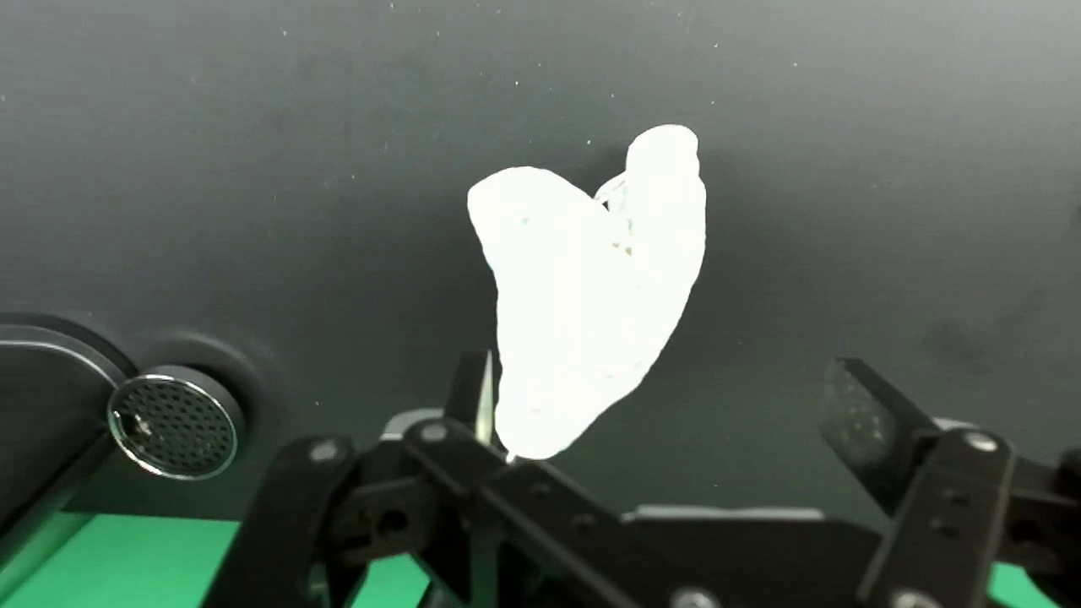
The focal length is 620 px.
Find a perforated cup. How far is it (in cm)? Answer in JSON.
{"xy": [176, 426], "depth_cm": 44.5}
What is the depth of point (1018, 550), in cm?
11.5
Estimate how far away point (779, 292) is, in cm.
43.5
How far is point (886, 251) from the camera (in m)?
0.422
